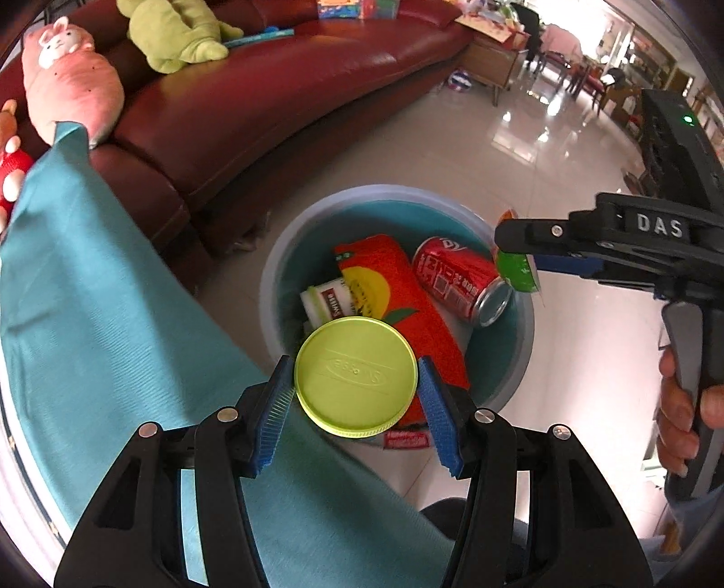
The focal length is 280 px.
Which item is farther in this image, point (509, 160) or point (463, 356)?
point (509, 160)

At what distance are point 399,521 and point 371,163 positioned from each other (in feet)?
3.208

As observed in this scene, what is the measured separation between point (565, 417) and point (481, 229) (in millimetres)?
694

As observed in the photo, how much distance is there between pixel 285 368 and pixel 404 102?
44.06 inches

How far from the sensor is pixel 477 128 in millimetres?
1111

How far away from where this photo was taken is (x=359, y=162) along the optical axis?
0.891 m

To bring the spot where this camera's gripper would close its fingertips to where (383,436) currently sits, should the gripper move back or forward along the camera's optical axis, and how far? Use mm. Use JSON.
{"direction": "forward", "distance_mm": 33}

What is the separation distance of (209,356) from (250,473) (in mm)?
83

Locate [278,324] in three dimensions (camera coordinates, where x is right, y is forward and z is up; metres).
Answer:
(-0.055, 0.199, -0.022)

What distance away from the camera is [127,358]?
0.364 ft

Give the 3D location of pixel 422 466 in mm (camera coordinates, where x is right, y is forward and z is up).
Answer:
(153, 519, -383)

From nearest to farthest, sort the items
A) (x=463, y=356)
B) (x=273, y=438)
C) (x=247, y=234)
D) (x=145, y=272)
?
(x=273, y=438) → (x=145, y=272) → (x=463, y=356) → (x=247, y=234)

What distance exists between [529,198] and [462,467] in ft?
3.836

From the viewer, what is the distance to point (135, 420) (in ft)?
0.326

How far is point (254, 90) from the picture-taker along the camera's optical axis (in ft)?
1.307

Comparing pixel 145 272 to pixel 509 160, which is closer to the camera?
pixel 145 272

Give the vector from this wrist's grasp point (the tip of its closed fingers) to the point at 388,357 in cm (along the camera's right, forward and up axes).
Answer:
(1.6, -1.1, 0.7)

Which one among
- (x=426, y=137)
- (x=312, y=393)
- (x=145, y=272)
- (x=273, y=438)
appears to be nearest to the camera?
(x=273, y=438)

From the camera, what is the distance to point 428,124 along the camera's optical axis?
1063 millimetres

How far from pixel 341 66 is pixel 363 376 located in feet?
2.285

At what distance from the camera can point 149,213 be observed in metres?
0.310

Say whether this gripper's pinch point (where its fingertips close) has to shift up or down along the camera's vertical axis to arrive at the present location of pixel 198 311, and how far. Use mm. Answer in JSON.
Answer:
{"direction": "up", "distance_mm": 24}

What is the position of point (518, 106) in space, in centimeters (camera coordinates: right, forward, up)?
(117.7, 137.9, 134.0)

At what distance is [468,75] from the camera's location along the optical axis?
118.4 cm

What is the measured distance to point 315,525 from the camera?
0.091m

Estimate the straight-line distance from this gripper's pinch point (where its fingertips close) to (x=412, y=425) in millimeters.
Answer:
99

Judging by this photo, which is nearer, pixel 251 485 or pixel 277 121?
pixel 251 485
